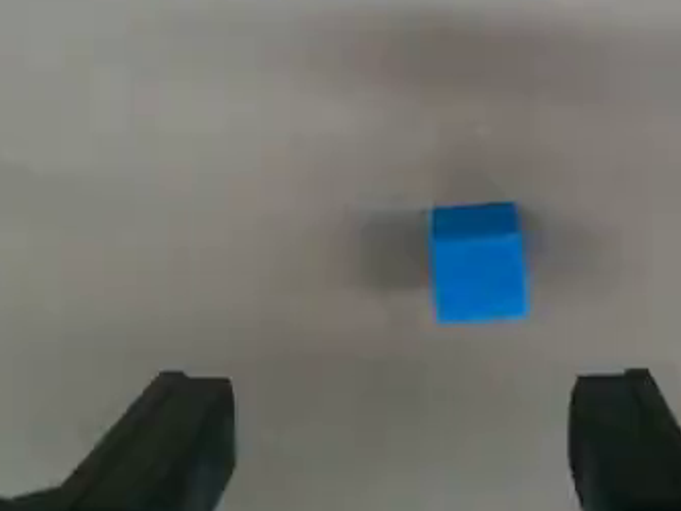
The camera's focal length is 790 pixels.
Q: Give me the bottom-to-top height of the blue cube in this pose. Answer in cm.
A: 3.6
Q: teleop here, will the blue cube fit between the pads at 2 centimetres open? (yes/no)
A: No
